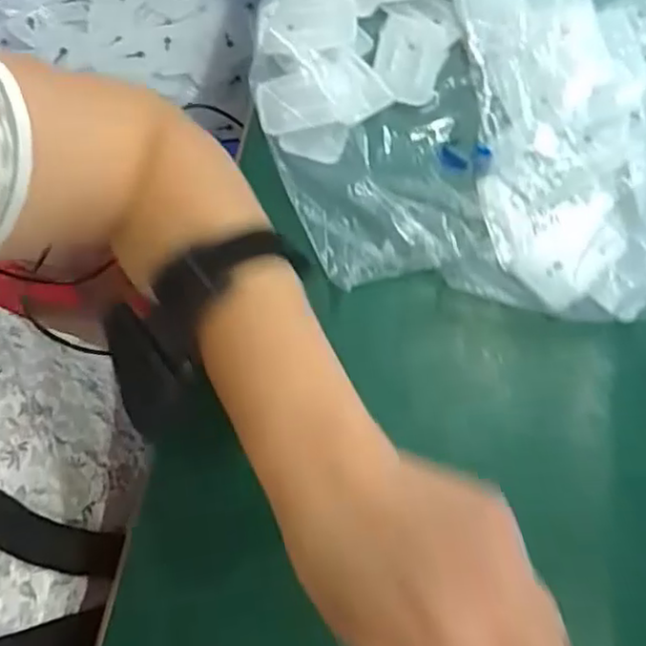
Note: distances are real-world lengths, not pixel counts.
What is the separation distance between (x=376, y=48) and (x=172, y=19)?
0.305m

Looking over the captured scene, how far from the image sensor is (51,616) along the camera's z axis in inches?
14.00

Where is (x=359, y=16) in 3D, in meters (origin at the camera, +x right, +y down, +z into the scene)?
(0.026, -0.215, 0.436)

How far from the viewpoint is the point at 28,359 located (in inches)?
16.58

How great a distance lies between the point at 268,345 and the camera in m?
0.274

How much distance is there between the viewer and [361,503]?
24.3 centimetres

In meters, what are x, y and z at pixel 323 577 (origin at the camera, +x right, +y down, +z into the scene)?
(0.000, 0.086, 0.238)

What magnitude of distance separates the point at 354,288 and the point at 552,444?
0.140m

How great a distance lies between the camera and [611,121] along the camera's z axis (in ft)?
1.399

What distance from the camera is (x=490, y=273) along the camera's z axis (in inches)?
15.75

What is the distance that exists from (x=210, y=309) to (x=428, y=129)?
234mm

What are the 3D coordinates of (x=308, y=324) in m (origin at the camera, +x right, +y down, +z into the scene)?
(-0.006, 0.000, 0.286)

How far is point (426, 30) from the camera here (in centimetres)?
44.6

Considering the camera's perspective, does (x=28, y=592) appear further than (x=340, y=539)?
Yes

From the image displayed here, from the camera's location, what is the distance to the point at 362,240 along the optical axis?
39.7cm

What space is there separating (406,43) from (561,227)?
16.5 cm

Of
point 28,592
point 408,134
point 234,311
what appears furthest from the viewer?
point 408,134

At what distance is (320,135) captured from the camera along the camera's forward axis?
41.5 cm

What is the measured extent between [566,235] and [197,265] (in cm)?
23.8

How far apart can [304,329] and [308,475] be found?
0.063 metres

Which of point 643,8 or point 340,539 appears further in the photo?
point 643,8

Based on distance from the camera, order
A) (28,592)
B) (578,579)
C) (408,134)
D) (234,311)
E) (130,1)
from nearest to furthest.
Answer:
(234,311), (28,592), (578,579), (408,134), (130,1)

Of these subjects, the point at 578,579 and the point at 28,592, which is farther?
the point at 578,579
